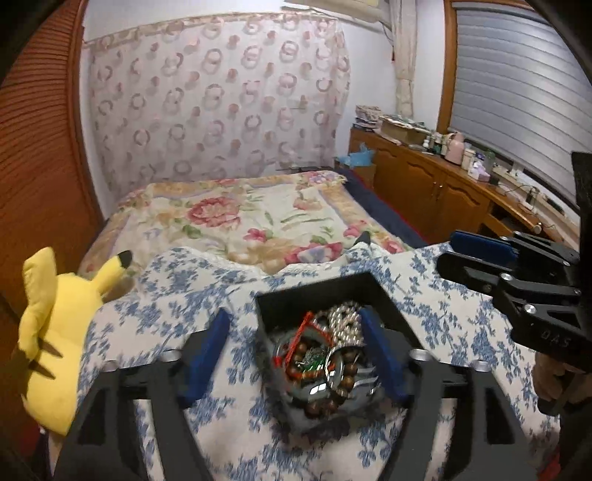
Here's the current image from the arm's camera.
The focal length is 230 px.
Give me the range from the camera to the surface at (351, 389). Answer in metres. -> 0.185 metres
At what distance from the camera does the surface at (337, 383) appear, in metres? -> 0.184 metres
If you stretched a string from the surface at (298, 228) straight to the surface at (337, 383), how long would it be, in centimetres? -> 75.9 centimetres
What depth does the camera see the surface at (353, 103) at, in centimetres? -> 183.2 centimetres
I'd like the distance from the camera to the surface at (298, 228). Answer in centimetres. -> 91.2 centimetres
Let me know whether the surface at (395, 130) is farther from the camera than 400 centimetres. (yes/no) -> no
